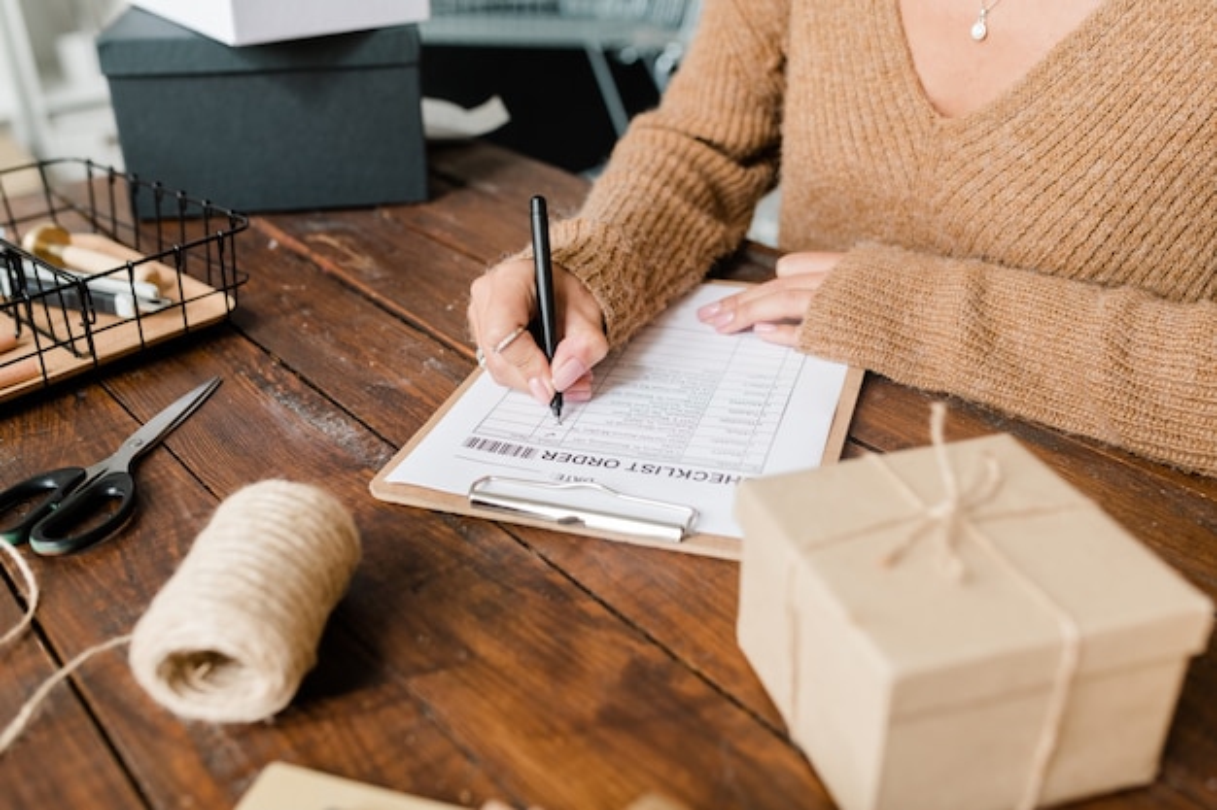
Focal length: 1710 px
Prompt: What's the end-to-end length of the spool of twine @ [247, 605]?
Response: 0.130 m

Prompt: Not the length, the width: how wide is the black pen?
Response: 0.010 m

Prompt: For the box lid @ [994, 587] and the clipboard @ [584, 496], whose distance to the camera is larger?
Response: the clipboard

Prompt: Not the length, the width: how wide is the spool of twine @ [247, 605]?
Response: 0.079 m

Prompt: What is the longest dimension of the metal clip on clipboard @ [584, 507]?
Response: 0.129 m

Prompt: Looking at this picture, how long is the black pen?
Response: 0.145 m

